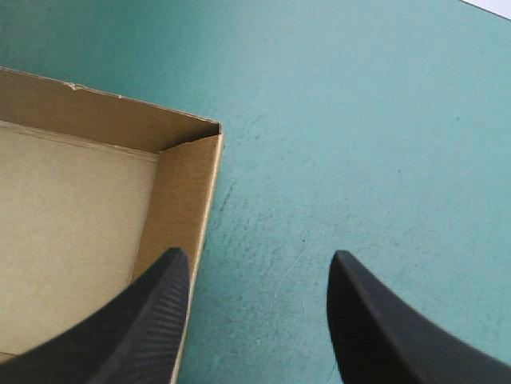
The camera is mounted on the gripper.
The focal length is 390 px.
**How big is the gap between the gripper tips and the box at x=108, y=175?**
approx. 25.4 centimeters

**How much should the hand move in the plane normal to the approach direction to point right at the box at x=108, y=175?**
left: 12.7 centimeters; down: 4.9 centimeters

